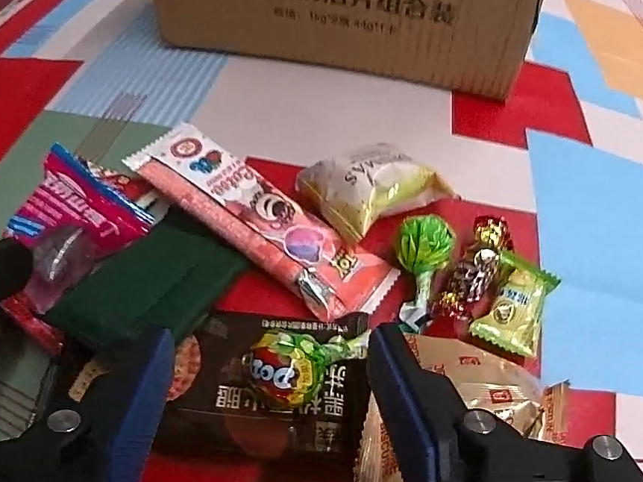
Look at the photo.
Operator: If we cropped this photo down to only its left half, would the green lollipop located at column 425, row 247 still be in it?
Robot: No.
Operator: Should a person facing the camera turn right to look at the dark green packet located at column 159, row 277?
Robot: Yes.
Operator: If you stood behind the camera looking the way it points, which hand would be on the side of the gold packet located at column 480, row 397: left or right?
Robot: Right.
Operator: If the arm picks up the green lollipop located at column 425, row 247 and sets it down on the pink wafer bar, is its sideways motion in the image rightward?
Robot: No.
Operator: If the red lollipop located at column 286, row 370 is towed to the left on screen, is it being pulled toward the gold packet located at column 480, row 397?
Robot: No.
